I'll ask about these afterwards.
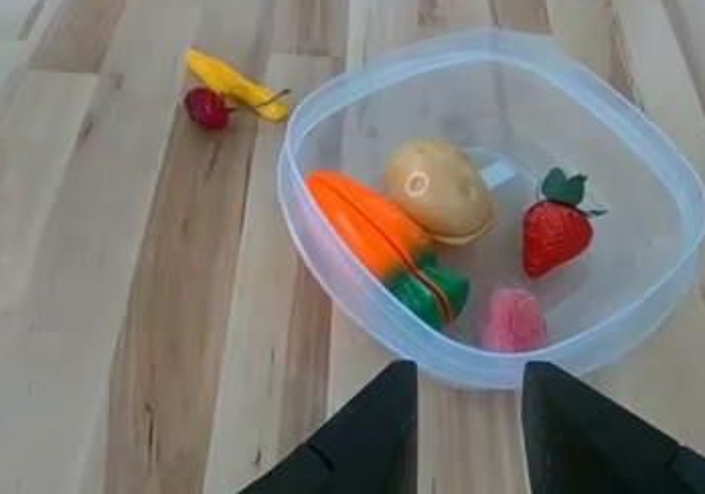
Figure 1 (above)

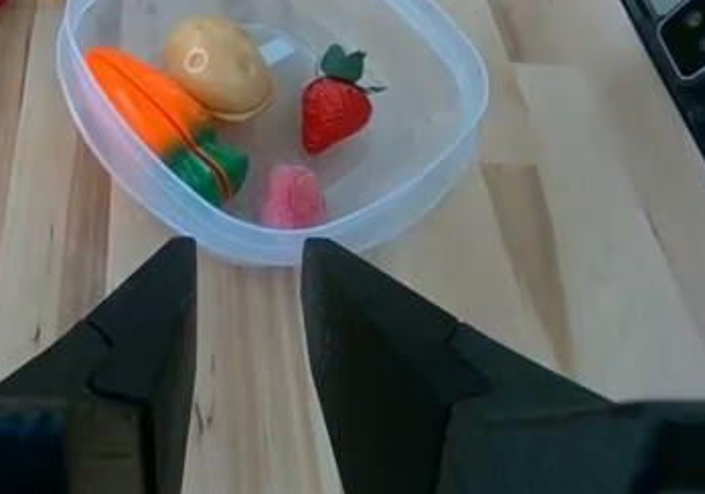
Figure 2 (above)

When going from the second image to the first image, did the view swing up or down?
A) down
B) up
B) up
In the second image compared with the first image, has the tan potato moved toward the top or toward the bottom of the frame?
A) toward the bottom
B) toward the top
B) toward the top
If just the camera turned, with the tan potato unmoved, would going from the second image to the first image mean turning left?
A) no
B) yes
B) yes
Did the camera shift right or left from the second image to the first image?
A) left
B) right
A) left
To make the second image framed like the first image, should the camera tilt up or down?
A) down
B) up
B) up
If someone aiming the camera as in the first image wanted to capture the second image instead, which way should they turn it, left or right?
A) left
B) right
B) right
